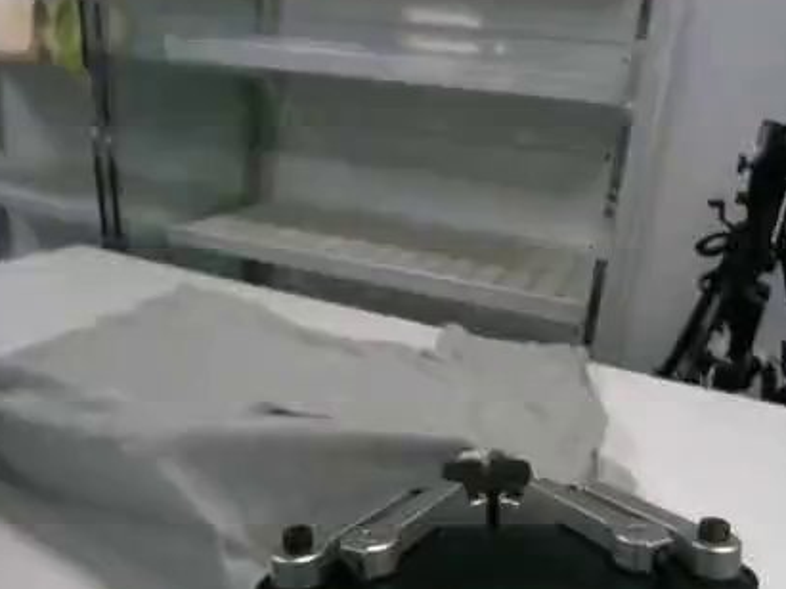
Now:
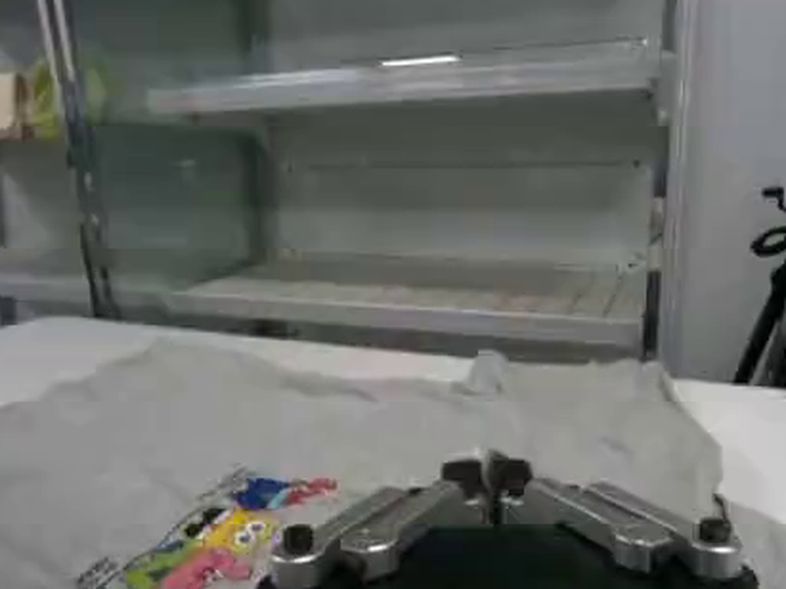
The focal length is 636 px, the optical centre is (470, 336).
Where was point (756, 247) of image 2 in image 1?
[699, 247]
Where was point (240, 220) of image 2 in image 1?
[238, 161]
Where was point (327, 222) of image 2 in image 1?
[321, 172]
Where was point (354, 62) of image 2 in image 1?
[359, 26]
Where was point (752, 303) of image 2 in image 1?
[687, 296]
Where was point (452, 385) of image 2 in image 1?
[423, 351]
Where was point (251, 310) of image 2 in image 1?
[245, 251]
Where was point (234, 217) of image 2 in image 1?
[233, 157]
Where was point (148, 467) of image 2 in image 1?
[190, 392]
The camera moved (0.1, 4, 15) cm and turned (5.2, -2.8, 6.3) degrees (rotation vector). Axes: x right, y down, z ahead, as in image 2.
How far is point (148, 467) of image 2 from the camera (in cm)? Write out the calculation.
Match in image 1: (190, 392)
Lens distortion: small
With the camera's turn undone = (190, 392) rotated by (-5.2, 2.8, -6.3) degrees = (234, 478)
Disparity in x = 234 − 148 = 86 px
Pixels from centre = 234 − 470 = -236 px
Depth = (focal length × move right − pixels from centre × move ahead) ÷ disparity = (636 × 0.1 − (-236) × 15) ÷ 86 = (63.6 − (-3540)) ÷ 86 = 3603.6 ÷ 86 = 41.9 cm
